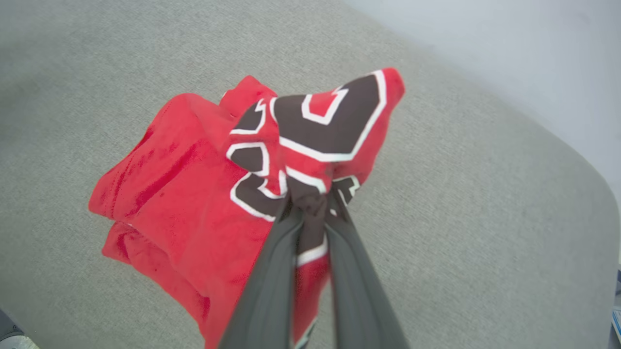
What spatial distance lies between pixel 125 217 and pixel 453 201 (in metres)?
0.283

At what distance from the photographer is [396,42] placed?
0.319 metres

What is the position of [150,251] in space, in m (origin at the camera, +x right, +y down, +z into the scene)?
(-0.112, 0.057, 0.165)

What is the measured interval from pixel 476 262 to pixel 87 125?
0.398 metres

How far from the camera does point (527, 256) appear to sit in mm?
236

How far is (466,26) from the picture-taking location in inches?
15.33

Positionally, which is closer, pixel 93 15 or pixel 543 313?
pixel 543 313

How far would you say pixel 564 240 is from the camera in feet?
0.826

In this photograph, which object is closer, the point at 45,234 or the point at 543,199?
the point at 45,234

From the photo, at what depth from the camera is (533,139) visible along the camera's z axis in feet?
0.980

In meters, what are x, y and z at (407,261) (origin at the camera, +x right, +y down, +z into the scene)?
(0.091, 0.084, 0.215)

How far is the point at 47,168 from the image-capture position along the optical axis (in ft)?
0.676

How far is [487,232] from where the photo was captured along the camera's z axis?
236 mm

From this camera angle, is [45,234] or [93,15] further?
[93,15]

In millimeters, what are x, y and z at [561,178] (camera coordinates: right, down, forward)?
(319, 9, 283)

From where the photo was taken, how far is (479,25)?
0.379 m

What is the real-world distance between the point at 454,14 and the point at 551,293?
422mm

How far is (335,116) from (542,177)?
33.5 cm

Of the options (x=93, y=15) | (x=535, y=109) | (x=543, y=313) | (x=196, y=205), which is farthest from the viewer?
(x=535, y=109)

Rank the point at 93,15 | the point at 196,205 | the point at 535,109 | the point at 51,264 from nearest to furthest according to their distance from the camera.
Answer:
the point at 196,205, the point at 51,264, the point at 93,15, the point at 535,109

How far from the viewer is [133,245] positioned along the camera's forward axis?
0.167m

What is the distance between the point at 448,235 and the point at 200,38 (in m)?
0.337

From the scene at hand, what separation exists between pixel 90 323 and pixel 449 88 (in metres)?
0.447
